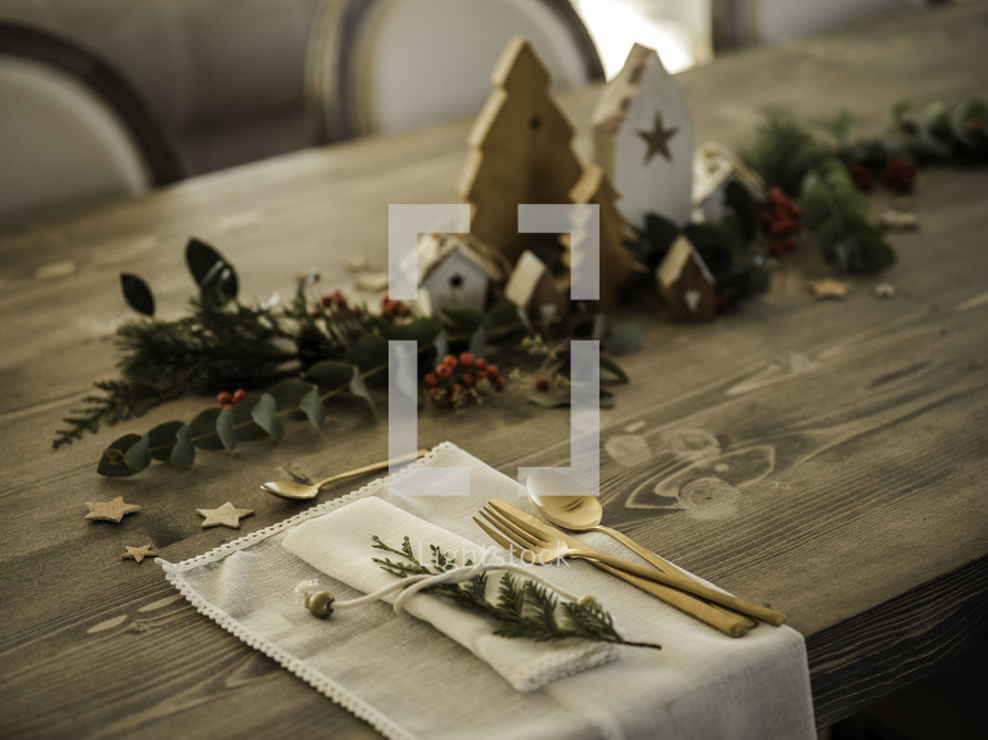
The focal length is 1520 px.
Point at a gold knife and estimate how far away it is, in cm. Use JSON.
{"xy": [649, 586], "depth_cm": 90.0}
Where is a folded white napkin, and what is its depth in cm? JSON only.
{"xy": [452, 619], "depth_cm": 86.8}
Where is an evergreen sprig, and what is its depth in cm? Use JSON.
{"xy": [513, 601], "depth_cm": 86.6}
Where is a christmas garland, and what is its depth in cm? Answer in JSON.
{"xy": [459, 346], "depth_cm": 119.1}
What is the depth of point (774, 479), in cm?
101.1
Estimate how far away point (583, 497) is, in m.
0.995
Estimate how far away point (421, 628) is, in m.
0.884
